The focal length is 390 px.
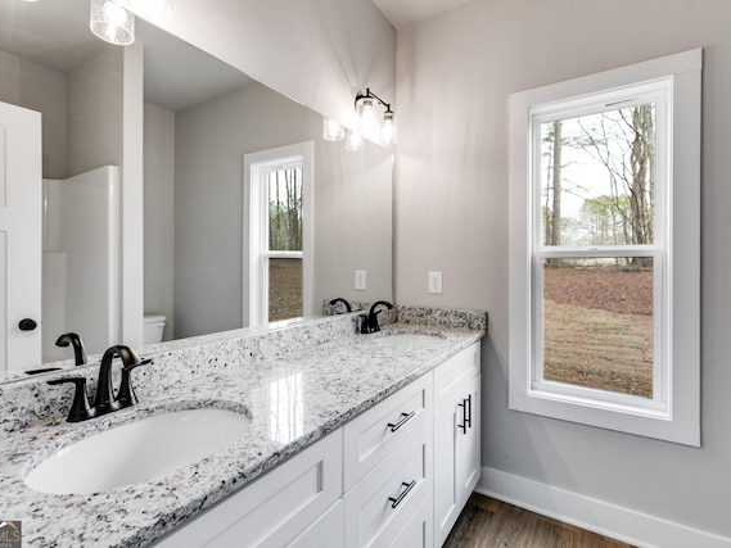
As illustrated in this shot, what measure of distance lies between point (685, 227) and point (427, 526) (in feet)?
5.10

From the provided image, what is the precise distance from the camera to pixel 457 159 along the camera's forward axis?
2146mm

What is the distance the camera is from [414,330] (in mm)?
2049

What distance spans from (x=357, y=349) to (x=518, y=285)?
90 cm

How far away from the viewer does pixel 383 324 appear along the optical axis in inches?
87.5

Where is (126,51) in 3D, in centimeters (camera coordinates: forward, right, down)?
(104, -65, -61)

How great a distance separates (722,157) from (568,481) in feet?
5.05

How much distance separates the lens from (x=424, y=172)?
225 centimetres

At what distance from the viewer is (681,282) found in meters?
1.64

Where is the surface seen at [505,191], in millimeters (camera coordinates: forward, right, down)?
(2016, 712, -421)

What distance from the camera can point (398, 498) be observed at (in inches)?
47.2

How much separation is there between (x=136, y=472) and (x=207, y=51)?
125cm

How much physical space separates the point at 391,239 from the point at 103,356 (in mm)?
1670

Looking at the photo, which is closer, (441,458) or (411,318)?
(441,458)

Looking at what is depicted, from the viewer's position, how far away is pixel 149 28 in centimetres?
109

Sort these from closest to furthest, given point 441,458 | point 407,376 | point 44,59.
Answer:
point 44,59
point 407,376
point 441,458

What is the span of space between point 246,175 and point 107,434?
3.13 feet

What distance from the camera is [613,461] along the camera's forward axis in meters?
1.79

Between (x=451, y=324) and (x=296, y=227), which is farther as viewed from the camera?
(x=451, y=324)

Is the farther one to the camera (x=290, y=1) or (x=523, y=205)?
(x=523, y=205)

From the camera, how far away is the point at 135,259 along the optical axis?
107cm

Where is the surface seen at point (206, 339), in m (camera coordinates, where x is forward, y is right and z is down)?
(1.25, -0.52, 0.21)

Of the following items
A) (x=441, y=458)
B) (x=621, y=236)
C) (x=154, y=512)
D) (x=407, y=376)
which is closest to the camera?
(x=154, y=512)
